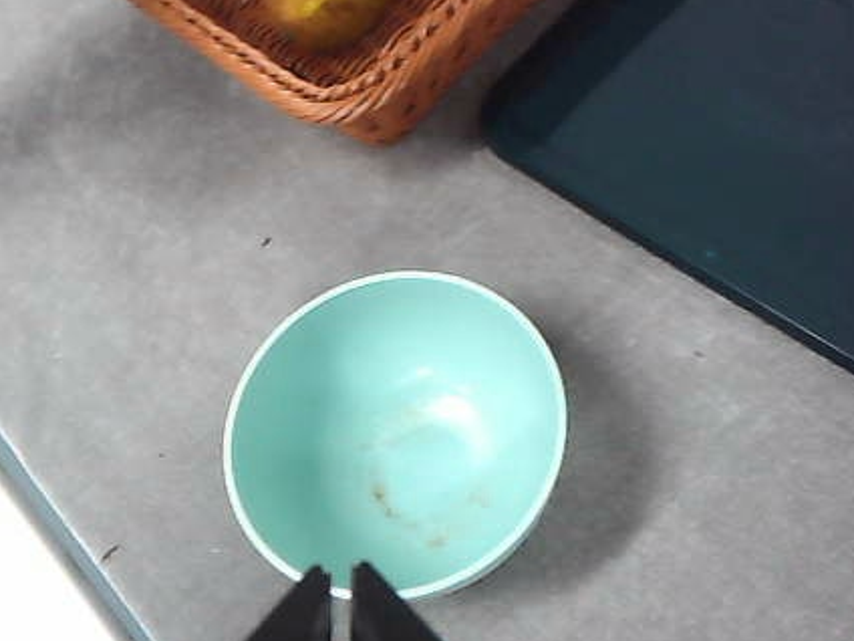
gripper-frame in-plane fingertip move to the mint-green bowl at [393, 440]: 22 millimetres right; 83 millimetres down.
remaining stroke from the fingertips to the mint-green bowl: 224 millimetres.
